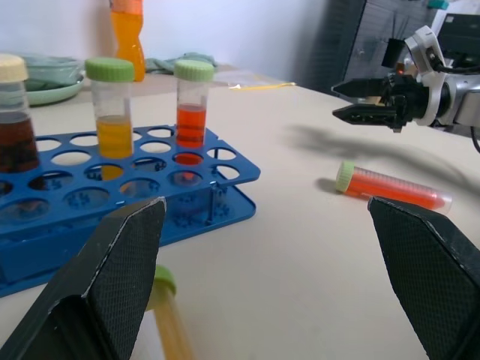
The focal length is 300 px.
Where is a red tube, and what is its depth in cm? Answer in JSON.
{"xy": [390, 188], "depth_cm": 31.5}
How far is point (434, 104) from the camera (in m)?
0.365
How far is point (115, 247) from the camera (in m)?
0.066
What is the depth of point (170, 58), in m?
0.778
